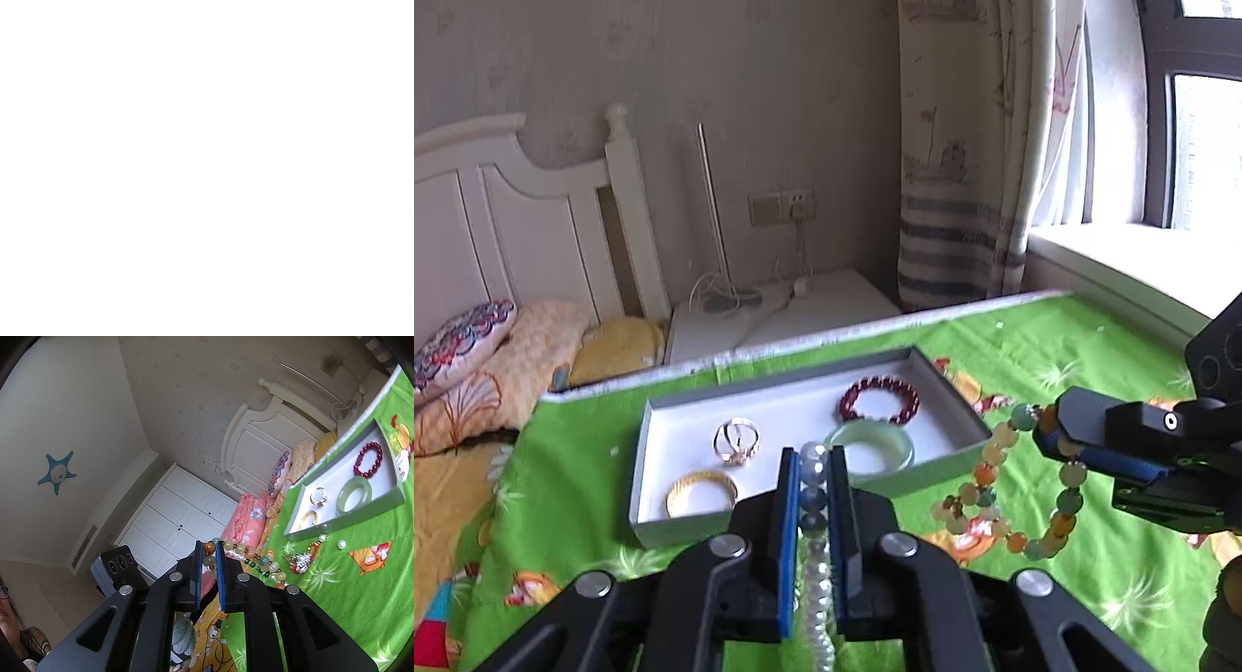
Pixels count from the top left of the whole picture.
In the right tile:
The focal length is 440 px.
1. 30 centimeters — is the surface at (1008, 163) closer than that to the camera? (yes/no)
No.
